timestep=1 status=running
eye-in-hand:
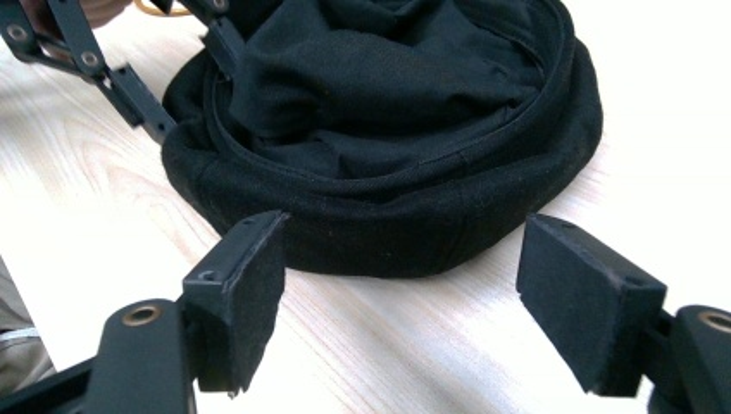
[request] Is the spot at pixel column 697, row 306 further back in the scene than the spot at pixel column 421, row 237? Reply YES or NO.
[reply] NO.
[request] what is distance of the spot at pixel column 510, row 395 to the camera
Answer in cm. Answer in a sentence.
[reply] The depth of the spot at pixel column 510, row 395 is 12.8 centimeters.
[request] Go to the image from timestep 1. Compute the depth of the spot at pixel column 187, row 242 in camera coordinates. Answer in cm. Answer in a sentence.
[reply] Along the camera's viewing axis, the spot at pixel column 187, row 242 is 19.1 centimeters out.
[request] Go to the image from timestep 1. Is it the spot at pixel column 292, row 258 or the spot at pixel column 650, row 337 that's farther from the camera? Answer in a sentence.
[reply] Between the spot at pixel column 650, row 337 and the spot at pixel column 292, row 258, the one that lies farther from the camera is the spot at pixel column 292, row 258.
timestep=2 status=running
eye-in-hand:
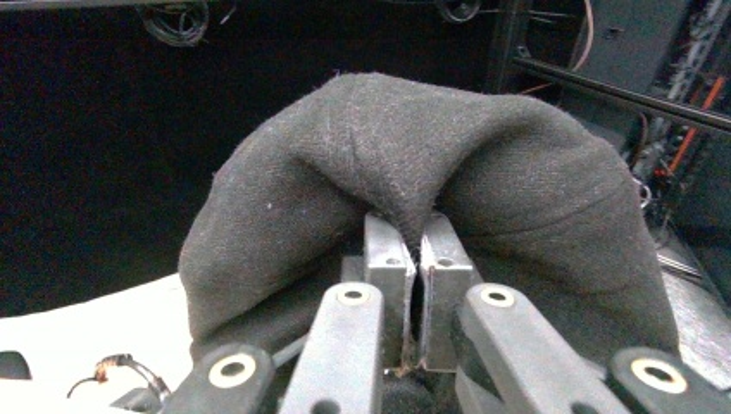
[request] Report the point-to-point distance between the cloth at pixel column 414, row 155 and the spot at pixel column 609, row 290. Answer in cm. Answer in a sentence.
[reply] The spot at pixel column 609, row 290 lies at a distance from the cloth at pixel column 414, row 155 of about 6.2 centimeters.
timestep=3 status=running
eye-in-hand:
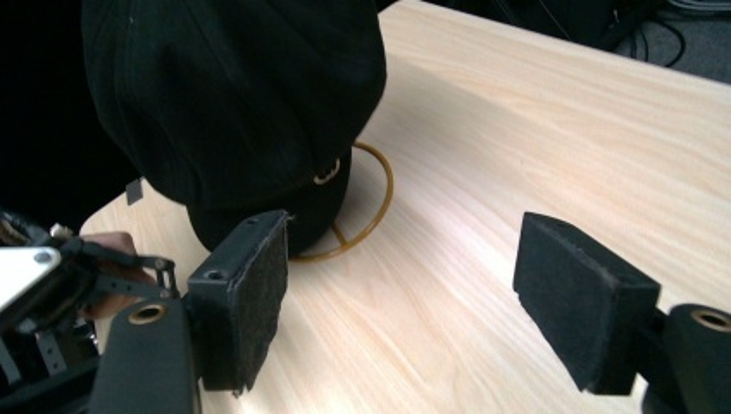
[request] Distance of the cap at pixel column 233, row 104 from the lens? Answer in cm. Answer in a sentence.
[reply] From where the picture was taken, the cap at pixel column 233, row 104 is about 21.3 centimeters away.
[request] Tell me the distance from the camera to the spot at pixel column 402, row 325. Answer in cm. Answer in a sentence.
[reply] The spot at pixel column 402, row 325 is at a depth of 29.4 centimeters.
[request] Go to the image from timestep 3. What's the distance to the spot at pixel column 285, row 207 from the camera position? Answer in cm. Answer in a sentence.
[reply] The spot at pixel column 285, row 207 has a depth from the camera of 28.2 centimeters.
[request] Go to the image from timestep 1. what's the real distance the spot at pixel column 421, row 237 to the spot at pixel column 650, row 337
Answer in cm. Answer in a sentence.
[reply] The distance from the spot at pixel column 421, row 237 to the spot at pixel column 650, row 337 is 7.9 centimeters.
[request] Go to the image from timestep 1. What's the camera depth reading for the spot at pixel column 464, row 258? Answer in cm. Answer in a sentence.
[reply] The camera is separated from the spot at pixel column 464, row 258 by 15.1 centimeters.
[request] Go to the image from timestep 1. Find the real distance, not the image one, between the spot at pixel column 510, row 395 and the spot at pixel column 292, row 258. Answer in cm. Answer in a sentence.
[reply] From the spot at pixel column 510, row 395 to the spot at pixel column 292, row 258 it is 9.9 centimeters.
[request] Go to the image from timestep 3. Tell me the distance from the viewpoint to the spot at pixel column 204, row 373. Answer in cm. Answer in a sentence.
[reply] The photo places the spot at pixel column 204, row 373 at a depth of 7.0 centimeters.
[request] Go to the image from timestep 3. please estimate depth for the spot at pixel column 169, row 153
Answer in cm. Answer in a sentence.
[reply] The distance from the camera to the spot at pixel column 169, row 153 is 23.8 centimeters.
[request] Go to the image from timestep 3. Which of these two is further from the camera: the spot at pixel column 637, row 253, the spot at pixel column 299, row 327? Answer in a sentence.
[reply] In terms of distance to the camera, between the spot at pixel column 637, row 253 and the spot at pixel column 299, row 327 the larger belongs to the spot at pixel column 299, row 327.
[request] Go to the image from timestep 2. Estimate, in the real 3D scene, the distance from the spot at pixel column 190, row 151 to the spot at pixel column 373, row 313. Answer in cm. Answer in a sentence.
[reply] The vector from the spot at pixel column 190, row 151 to the spot at pixel column 373, row 313 has a length of 112.7 centimeters.
